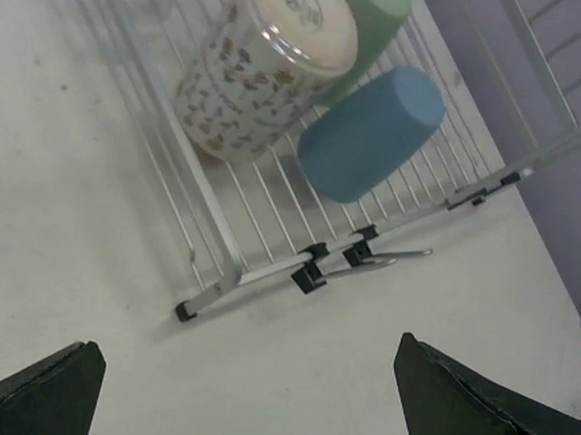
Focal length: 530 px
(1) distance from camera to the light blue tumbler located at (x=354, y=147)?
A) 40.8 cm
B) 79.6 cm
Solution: A)
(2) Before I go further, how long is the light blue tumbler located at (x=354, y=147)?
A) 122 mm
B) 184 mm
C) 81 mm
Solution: A)
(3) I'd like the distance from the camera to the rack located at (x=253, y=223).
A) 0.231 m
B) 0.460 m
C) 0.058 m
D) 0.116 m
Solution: B)
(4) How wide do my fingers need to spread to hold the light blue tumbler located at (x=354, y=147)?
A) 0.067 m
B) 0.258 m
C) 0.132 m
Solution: A)
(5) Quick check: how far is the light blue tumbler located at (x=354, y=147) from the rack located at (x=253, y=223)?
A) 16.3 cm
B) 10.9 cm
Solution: B)
